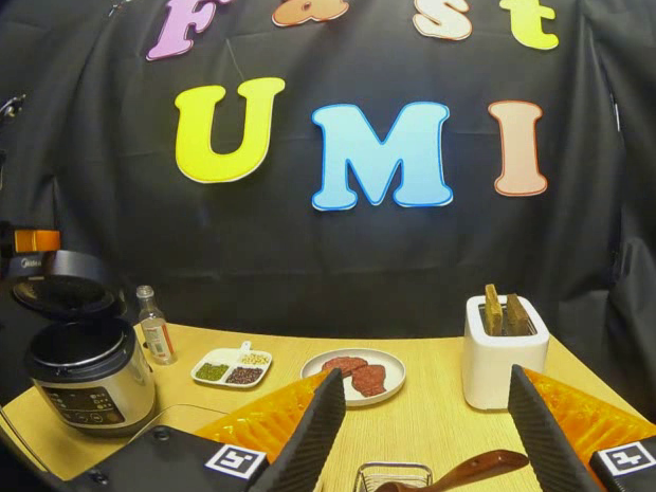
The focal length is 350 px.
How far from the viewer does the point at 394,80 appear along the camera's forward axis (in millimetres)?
808

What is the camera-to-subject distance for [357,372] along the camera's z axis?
62.1cm

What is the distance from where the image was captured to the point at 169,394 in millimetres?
566

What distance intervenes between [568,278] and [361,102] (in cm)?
82.5

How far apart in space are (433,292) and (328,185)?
428 millimetres

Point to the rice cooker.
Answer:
(88, 370)

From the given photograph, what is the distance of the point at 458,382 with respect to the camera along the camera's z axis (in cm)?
55.8

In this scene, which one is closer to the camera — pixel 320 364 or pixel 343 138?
pixel 320 364

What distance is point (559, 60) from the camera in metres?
0.711

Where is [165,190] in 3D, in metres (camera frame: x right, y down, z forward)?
(-0.499, -0.172, 0.919)

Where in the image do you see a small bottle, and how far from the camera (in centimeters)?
[153, 326], 66.1 centimeters

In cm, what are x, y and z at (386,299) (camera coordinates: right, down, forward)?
(15.5, 16.7, 89.9)

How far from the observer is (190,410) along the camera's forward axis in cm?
52.0

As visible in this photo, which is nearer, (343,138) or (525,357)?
(525,357)

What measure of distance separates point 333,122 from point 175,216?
21.63 inches

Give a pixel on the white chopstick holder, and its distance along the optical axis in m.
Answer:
(500, 359), 0.419 m

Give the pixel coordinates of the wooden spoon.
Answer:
[434, 483]

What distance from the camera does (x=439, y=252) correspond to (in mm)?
854

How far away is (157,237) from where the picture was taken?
0.954m

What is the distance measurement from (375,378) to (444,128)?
2.322ft
